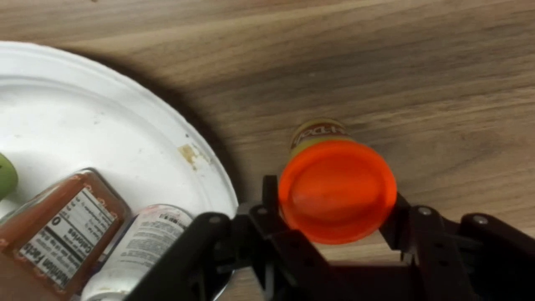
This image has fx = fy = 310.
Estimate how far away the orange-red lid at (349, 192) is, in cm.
13.4
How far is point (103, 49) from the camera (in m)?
0.163
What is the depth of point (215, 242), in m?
0.104
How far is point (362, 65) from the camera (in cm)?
16.4
